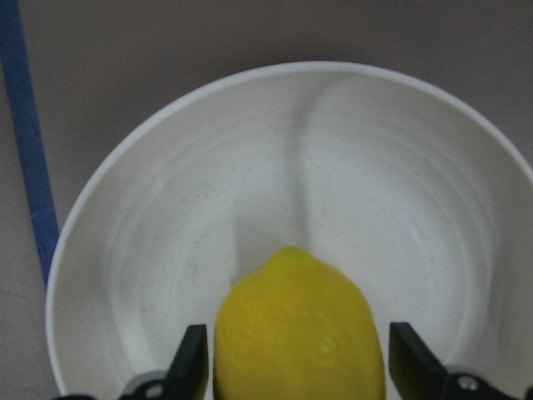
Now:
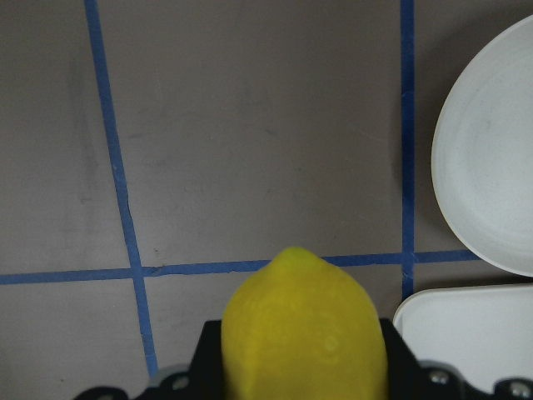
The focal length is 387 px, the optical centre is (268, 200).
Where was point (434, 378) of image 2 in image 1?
on the gripper
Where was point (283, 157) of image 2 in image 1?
out of view
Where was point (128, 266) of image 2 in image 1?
out of view
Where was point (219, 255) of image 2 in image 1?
out of view
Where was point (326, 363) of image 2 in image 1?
moved
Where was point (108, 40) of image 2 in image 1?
out of view
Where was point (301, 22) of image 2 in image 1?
out of view
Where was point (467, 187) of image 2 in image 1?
hidden
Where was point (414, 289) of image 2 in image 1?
out of view
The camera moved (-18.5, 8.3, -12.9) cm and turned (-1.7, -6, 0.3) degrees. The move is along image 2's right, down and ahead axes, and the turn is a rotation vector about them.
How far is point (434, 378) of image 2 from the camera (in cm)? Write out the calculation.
In image 1: it moves with the camera, so can't triangulate
Estimated depth ~ 10.8 cm
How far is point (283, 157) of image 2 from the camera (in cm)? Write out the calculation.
In image 1: out of view, so can't triangulate
Estimated depth ~ 31.5 cm
